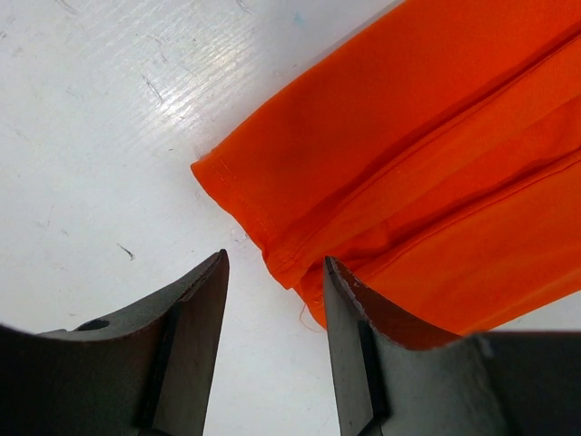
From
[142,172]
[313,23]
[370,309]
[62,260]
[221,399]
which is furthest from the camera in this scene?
[221,399]

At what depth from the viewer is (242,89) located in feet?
0.64

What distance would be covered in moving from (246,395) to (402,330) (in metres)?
0.26

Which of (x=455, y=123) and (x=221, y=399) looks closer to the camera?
(x=455, y=123)

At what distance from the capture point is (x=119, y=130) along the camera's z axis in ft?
0.66

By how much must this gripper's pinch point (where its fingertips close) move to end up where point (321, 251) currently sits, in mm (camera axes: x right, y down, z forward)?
(26, 1, 67)

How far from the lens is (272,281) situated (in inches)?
9.73

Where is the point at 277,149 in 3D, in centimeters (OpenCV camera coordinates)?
(-0.6, -3.9, 19.4)

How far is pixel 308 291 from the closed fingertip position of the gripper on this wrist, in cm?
8.3

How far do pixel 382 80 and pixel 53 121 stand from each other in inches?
7.20

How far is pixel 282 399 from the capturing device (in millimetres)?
296

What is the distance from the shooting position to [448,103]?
7.58 inches

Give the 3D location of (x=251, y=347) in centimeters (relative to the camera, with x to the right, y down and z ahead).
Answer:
(-2.8, 9.7, 27.1)

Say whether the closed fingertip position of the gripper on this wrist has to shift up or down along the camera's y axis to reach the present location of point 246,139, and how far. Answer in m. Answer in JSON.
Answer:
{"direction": "up", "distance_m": 0.061}

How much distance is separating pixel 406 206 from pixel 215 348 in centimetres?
14.6

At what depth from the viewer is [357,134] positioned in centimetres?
19.6

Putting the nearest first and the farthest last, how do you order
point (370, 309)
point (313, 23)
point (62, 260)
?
point (370, 309), point (313, 23), point (62, 260)

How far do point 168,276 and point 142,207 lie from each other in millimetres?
52

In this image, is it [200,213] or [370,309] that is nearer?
[370,309]

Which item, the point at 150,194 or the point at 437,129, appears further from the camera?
the point at 150,194

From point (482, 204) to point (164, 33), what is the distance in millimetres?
204

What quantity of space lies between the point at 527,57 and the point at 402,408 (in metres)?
0.21

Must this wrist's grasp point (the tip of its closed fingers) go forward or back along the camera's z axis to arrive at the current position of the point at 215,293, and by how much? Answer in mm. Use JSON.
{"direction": "back", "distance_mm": 23}

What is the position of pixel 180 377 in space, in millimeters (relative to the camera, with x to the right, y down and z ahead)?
(-27, 39, 87)

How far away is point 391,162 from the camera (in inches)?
7.94

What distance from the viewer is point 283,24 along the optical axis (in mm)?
183

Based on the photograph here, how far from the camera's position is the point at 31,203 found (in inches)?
8.50
